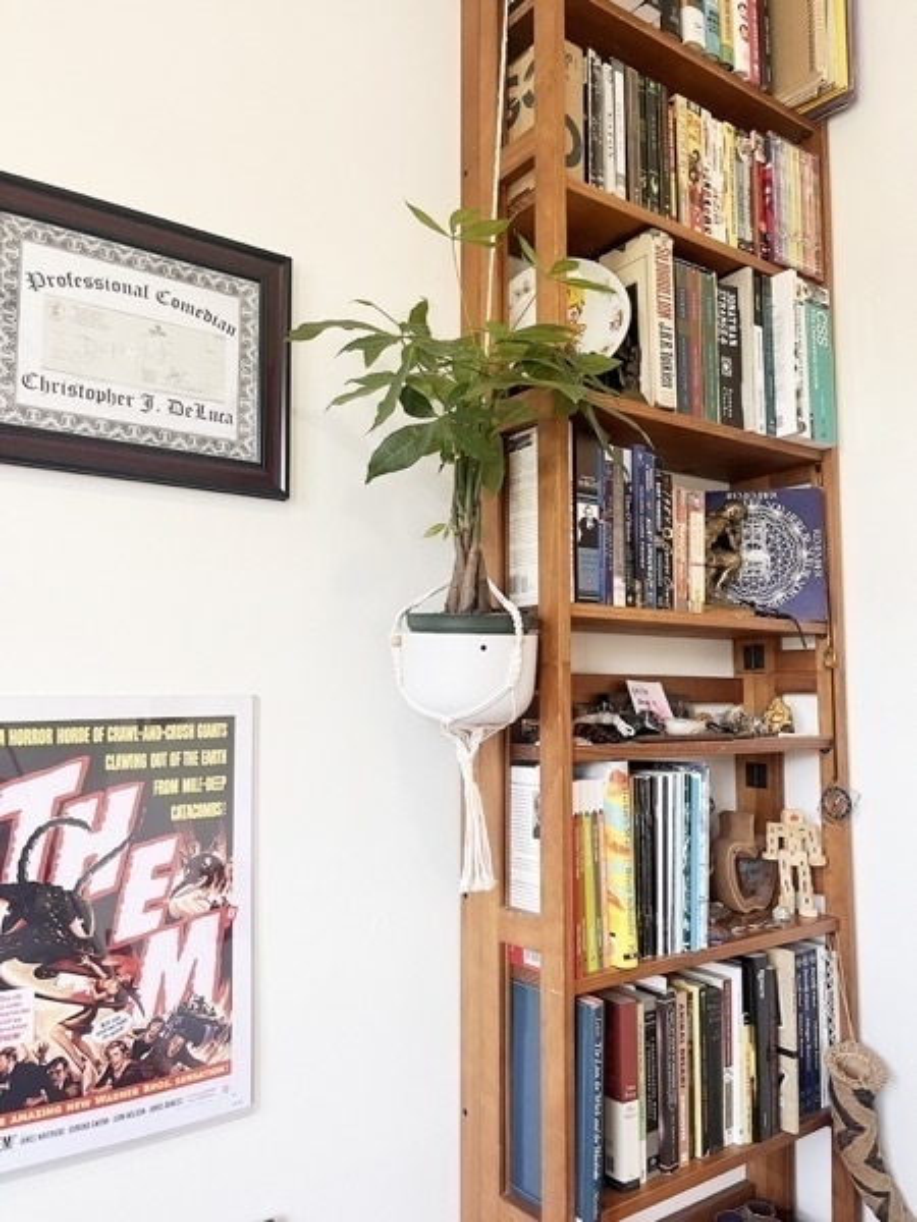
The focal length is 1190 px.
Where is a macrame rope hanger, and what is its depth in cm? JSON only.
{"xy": [469, 738], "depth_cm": 140.6}
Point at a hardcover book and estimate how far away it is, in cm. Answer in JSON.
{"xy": [526, 1090], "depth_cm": 143.9}
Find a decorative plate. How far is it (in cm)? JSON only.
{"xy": [579, 306], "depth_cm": 152.2}
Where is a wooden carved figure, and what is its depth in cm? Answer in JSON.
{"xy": [793, 860], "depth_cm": 170.2}
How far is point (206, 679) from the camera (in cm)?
134.3
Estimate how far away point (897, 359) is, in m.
1.68
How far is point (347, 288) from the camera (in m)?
1.49
